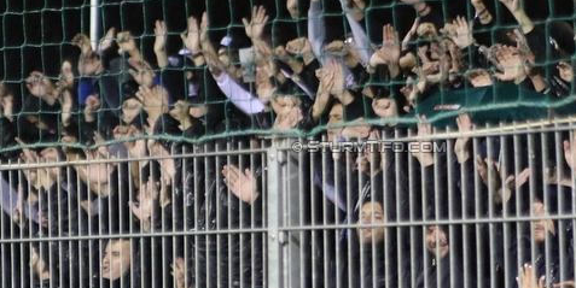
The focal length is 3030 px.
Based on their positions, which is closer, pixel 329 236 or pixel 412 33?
pixel 329 236

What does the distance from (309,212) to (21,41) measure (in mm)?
10156

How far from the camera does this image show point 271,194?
28.9ft

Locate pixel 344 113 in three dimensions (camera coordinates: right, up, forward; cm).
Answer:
(21, 11, 1097)

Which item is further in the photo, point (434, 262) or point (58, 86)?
point (58, 86)

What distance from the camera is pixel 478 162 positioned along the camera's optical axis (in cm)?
829

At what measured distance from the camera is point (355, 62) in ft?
38.0

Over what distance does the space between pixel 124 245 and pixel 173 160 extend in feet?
1.01

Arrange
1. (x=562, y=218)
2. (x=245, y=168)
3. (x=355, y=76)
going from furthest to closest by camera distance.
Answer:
1. (x=355, y=76)
2. (x=245, y=168)
3. (x=562, y=218)

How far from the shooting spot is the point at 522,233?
8095 mm

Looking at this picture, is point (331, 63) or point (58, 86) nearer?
point (331, 63)

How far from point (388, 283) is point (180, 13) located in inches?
375

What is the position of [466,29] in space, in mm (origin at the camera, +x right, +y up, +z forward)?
(705, 453, 11939)

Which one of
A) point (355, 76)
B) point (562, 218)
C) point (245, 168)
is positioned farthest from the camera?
point (355, 76)

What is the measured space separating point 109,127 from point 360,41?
4.32 ft

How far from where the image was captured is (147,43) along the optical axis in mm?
17216

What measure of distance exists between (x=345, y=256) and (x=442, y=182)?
40 cm

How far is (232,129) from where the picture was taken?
11.4m

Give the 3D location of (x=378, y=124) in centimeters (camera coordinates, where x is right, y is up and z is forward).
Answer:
(28, 6, 943)

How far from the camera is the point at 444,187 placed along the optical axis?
28.2 ft

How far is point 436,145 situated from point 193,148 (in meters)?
1.75

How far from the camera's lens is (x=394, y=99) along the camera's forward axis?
10775 millimetres

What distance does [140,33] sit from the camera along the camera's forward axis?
1838cm
